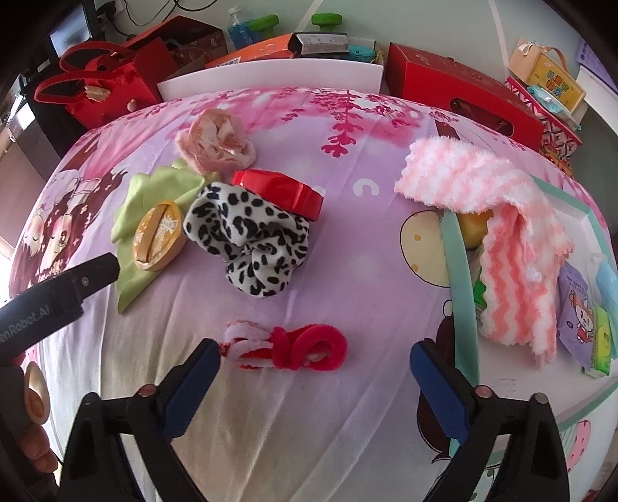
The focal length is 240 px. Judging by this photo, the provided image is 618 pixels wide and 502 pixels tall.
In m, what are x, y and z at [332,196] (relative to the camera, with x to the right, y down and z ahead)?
(0.014, -0.057, 0.171)

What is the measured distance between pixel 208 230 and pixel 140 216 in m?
0.111

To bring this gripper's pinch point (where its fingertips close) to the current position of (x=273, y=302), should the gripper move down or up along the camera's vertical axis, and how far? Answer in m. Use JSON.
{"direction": "up", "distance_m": 0.019}

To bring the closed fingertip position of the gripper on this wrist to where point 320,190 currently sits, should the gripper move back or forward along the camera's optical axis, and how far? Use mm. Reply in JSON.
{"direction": "forward", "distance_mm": 44}

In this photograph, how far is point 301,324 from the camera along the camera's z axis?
0.131 meters

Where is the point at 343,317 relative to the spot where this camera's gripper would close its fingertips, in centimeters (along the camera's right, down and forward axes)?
(1.6, -1.1, 0.3)

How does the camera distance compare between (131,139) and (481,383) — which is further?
(131,139)

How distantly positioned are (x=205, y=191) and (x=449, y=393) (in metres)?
0.125

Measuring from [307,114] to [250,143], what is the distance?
0.085 m

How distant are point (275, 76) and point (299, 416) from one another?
41.8cm

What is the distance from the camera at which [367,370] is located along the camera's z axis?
0.393 feet

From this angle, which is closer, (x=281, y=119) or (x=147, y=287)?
(x=147, y=287)

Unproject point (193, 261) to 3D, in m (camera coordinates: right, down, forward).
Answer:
(-0.082, -0.008, 0.148)

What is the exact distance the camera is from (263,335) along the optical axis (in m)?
0.114

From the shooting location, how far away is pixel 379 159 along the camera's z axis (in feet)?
0.622

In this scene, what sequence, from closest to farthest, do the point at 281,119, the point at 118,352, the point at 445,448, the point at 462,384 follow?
the point at 462,384, the point at 445,448, the point at 118,352, the point at 281,119

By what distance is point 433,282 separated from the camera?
0.141 m

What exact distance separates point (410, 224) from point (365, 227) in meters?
0.035

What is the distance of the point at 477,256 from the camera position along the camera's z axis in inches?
4.77

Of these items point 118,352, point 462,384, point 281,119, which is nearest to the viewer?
point 462,384

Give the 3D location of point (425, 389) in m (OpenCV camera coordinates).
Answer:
(0.049, 0.051, 0.086)

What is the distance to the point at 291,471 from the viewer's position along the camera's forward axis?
95 mm

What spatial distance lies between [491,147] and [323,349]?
316 millimetres

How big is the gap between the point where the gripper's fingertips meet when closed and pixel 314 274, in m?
0.038

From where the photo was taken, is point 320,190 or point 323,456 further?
point 320,190

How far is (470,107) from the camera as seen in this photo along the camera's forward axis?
278 mm

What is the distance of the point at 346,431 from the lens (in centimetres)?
10.6
